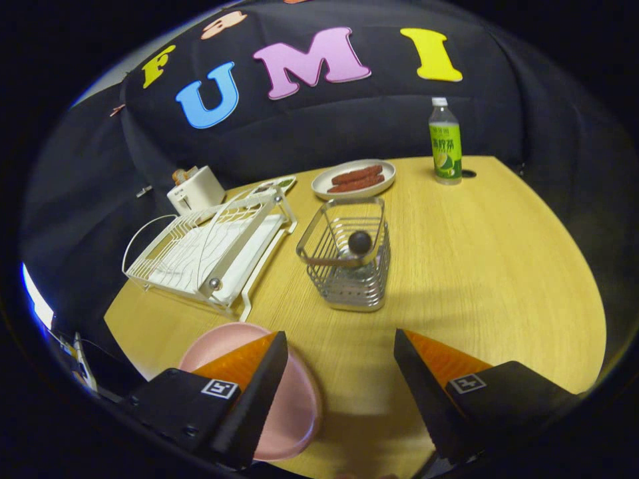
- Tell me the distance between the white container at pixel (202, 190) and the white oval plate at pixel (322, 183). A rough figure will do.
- 38 centimetres
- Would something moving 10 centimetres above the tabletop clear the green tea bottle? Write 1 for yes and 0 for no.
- 0
